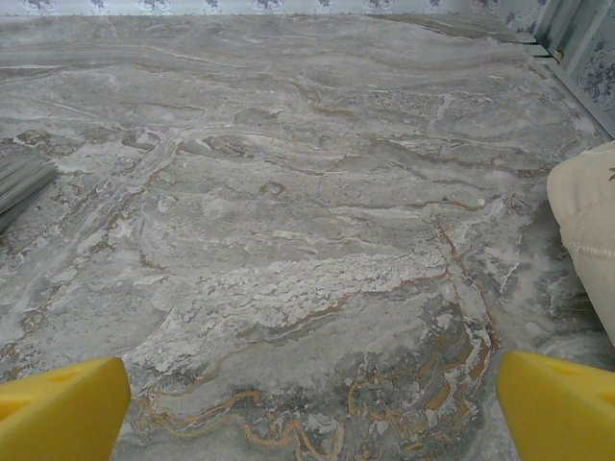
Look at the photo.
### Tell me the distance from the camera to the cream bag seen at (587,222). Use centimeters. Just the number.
16.4

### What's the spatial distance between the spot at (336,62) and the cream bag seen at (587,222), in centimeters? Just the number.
23.9

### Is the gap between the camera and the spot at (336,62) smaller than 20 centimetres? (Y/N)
N

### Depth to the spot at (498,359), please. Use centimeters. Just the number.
16.1

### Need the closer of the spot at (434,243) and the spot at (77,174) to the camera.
spot at (434,243)

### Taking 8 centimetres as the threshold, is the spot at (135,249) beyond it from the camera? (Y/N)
Y

